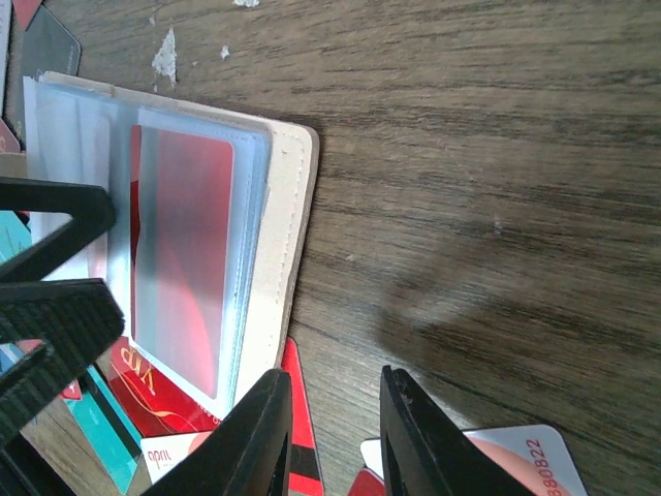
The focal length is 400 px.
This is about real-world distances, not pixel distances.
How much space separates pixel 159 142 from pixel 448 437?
12.1 cm

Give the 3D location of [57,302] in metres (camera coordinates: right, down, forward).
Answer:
(-0.058, 0.012, 0.085)

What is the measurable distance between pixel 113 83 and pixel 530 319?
0.562 ft

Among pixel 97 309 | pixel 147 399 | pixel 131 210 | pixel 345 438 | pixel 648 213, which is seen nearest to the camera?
pixel 648 213

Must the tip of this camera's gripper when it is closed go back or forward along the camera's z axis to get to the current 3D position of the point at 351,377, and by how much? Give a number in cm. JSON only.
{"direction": "forward", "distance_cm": 1.9}

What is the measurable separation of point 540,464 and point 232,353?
89mm

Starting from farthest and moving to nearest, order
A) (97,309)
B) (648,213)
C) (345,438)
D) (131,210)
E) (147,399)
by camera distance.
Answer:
(147,399)
(131,210)
(345,438)
(97,309)
(648,213)

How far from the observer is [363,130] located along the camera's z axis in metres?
0.100

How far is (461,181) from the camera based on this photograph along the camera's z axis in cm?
8.8

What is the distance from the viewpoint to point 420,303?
0.098 meters

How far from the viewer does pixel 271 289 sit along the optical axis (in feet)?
0.389

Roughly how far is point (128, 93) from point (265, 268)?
94 mm

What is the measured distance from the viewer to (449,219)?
0.091 metres

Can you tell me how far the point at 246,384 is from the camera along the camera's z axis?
0.131m

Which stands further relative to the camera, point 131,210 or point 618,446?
point 131,210

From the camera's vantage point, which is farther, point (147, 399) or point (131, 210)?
point (147, 399)

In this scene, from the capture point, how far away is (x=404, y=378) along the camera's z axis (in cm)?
8.5

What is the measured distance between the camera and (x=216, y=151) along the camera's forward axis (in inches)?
4.63

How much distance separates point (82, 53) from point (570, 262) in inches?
7.85

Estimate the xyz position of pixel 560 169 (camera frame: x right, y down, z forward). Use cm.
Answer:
(4.5, -1.5, 7.7)

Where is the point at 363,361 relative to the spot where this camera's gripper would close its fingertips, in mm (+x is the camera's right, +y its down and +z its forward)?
(8, -3, 16)

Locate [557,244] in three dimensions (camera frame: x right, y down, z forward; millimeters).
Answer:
(45, -1, 79)

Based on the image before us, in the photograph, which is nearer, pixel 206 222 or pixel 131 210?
pixel 206 222

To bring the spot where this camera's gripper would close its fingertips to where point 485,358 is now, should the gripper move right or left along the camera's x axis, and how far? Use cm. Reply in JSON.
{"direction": "right", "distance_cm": 3.4}

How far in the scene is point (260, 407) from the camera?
0.238 feet

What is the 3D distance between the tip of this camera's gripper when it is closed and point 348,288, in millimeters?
28

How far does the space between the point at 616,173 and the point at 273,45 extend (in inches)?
3.52
